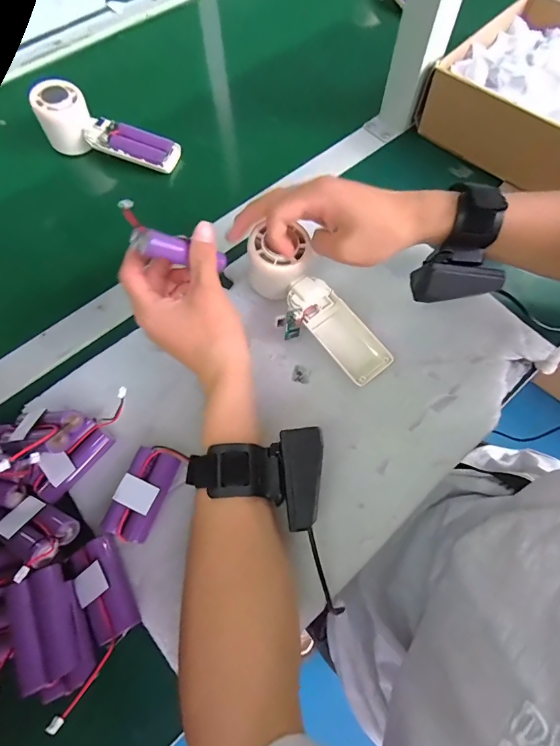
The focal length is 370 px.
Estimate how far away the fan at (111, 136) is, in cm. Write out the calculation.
Opposite edges: (28, 94), (170, 173)
True size ≈ 19.5 cm
Size in the image = √((170 - 28)² + (173 - 94)²) = 162 px
Depth = focal length · true size / size in the image = 370 · 19.5 / 162 = 44.5 cm
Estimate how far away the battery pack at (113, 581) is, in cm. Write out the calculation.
Opposite edges: (87, 542), (120, 638)
True size ≈ 7.2 cm
Size in the image = √((120 - 87)² + (638 - 542)²) = 102 px
Depth = focal length · true size / size in the image = 370 · 7.2 / 102 = 26.1 cm
